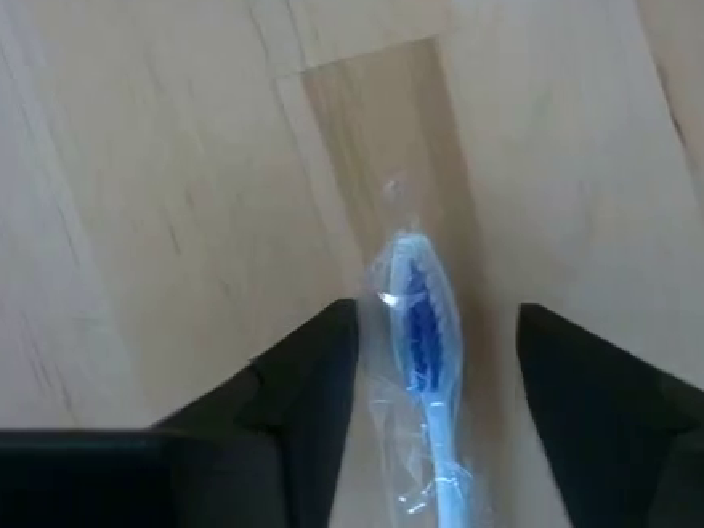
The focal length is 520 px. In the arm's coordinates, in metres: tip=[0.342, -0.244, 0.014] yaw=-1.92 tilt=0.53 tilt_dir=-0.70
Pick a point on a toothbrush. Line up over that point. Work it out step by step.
Toothbrush: at (424, 313)
Where the gripper would land: (437, 333)
Offset right in the image ≈ -0.004 m
Offset up in the image ≈ 0.004 m
Image right, in the arm's axes = (cos(yaw), sin(yaw)) = (cos(-1.92), sin(-1.92)) = (-0.342, -0.940)
Image up, in the arm's axes = (-sin(yaw), cos(yaw)) = (0.940, -0.342)
Move = offset right * image right + offset up * image up = -0.004 * (-0.342, -0.940) + 0.004 * (0.940, -0.342) = (0.005, 0.002) m
New position = tip + move = (0.342, -0.244) + (0.005, 0.002) = (0.347, -0.242) m
Length of the move = sqrt(0.005^2 + 0.002^2) = 0.005 m
Lined up already (within 0.02 m)? 0.005 < 0.02, so yes
